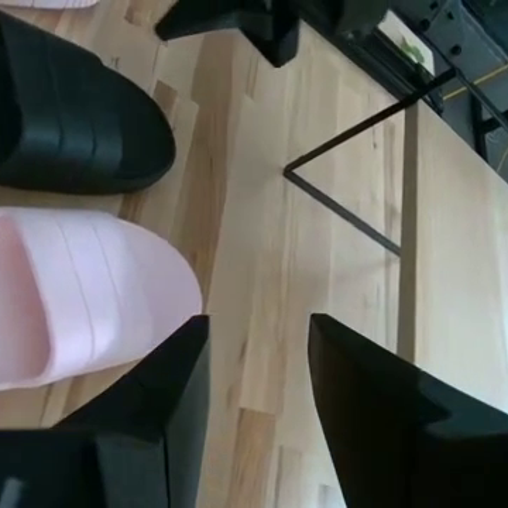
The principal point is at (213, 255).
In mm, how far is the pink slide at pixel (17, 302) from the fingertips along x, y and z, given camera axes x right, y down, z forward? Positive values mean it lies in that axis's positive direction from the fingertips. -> (-119, 7, 133)
